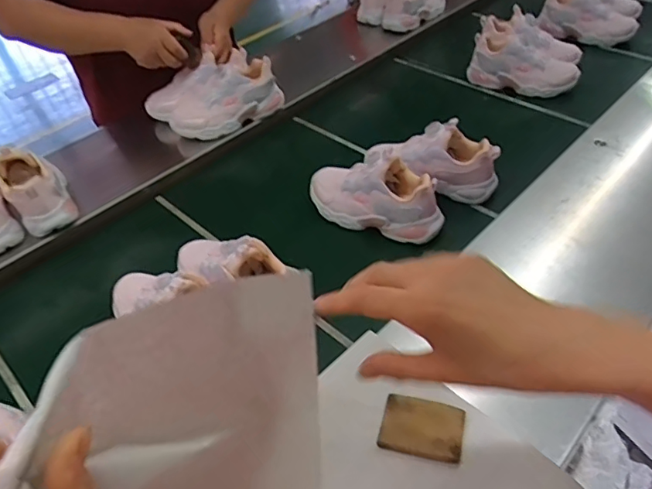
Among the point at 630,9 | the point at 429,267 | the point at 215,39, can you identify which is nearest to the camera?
the point at 429,267

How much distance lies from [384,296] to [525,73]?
0.819 metres

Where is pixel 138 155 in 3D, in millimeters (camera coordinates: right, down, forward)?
(-416, -198, 1158)

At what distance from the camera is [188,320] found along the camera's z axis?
269mm

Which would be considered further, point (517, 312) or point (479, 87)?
point (479, 87)

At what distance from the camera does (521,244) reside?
676 millimetres

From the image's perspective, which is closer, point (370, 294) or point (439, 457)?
point (370, 294)

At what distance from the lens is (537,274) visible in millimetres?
642

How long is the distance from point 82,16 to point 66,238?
0.368 m

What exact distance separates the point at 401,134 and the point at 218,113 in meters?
1.129

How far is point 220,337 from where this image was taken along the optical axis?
0.281 m

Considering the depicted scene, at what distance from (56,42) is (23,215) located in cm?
32.7

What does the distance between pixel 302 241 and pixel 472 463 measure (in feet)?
2.593

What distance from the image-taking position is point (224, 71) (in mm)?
924

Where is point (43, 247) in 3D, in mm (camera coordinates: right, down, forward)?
(-442, 6, 829)

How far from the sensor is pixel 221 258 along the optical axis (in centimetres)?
64.7

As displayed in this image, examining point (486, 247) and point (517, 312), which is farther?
point (486, 247)

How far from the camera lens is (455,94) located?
1.105 meters

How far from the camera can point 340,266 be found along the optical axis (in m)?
1.186

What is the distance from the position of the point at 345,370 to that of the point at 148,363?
0.257 m

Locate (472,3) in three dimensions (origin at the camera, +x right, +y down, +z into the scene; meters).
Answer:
(0.429, -0.705, 1.465)

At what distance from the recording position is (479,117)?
42.95 inches

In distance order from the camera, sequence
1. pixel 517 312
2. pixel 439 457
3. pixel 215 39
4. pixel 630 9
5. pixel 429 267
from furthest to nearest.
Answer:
pixel 630 9 > pixel 215 39 > pixel 439 457 > pixel 429 267 > pixel 517 312
